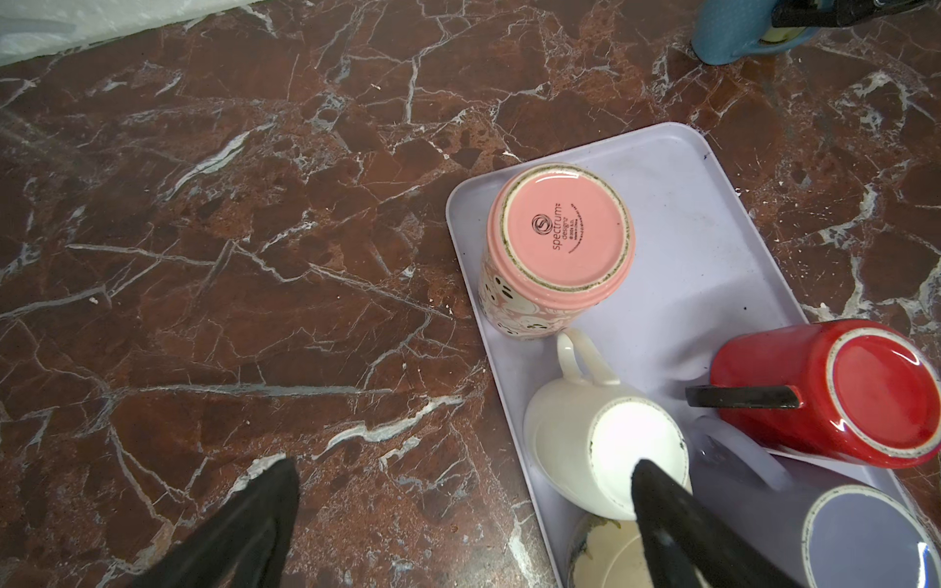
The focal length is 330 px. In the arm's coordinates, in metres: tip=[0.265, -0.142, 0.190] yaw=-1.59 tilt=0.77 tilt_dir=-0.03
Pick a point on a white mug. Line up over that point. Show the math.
White mug: pixel (601, 442)
Where the gripper would land: (463, 433)
Gap right in the image ≈ 0.071 m
Gap up in the image ≈ 0.002 m
Image right, in the arm's axes = (cos(yaw), sin(yaw)) = (cos(-1.59), sin(-1.59)) = (-0.019, -1.000)
Image up, in the arm's axes = (-sin(yaw), cos(yaw)) = (1.000, -0.019)
Move = gap right × image right + gap up × image up = 0.071 × (-0.019, -1.000) + 0.002 × (1.000, -0.019) = (0.001, -0.071) m
New position = tip + move = (0.265, -0.142) + (0.001, -0.071) = (0.266, -0.213) m
Distance to move = √(0.001² + (-0.071)²) = 0.071 m
Lined up before the move (within 0.02 m)? 0.071 ≥ 0.02, so no
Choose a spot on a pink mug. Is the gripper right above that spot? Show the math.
Pink mug: pixel (560, 234)
Where the gripper would land: (463, 433)
Gap right in the image ≈ 0.056 m
Gap up in the image ≈ 0.107 m
Image right, in the arm's axes = (cos(yaw), sin(yaw)) = (cos(-1.59), sin(-1.59)) = (-0.019, -1.000)
Image up, in the arm's axes = (-sin(yaw), cos(yaw)) = (1.000, -0.019)
Move = gap right × image right + gap up × image up = 0.056 × (-0.019, -1.000) + 0.107 × (1.000, -0.019) = (0.106, -0.058) m
New position = tip + move = (0.265, -0.142) + (0.106, -0.058) = (0.371, -0.200) m
Distance to move = √(0.106² + (-0.058)²) = 0.121 m
Lined up (within 0.02 m)? 0.121 ≥ 0.02, so no
